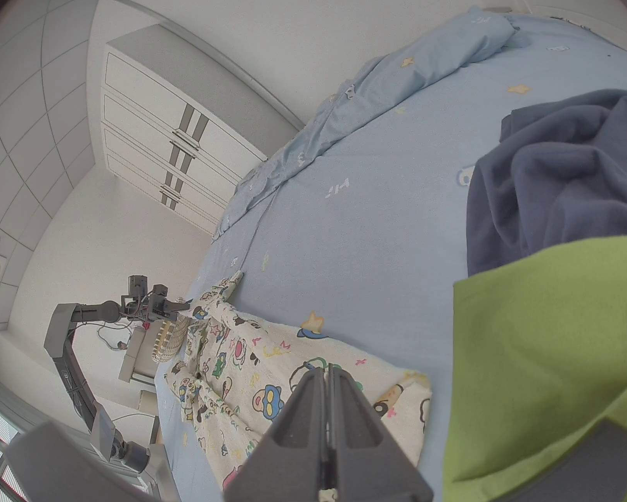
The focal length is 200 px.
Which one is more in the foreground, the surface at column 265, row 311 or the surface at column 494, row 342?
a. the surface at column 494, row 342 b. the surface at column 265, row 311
a
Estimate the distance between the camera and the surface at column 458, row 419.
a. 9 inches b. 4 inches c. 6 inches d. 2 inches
d
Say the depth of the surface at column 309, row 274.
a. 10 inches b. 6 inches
a
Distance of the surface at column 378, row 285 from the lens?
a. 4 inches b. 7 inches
b
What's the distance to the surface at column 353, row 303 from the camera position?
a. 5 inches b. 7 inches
b
